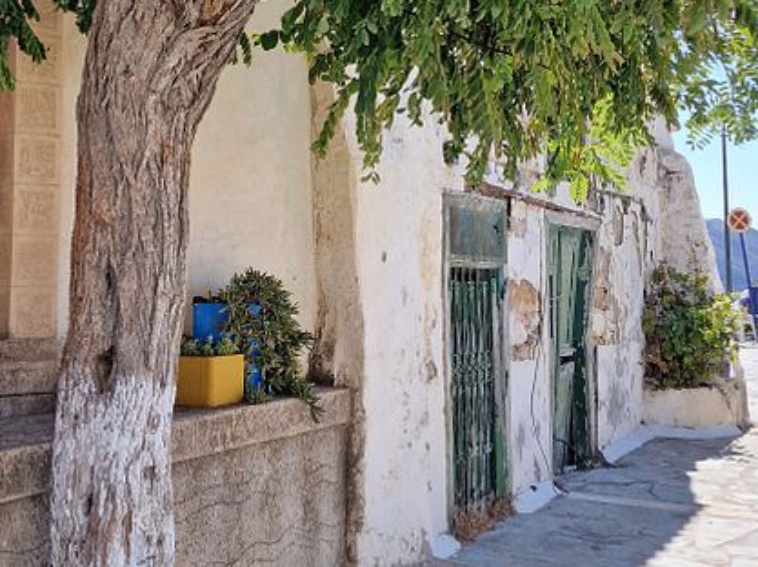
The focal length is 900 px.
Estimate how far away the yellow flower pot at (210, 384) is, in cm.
393.8
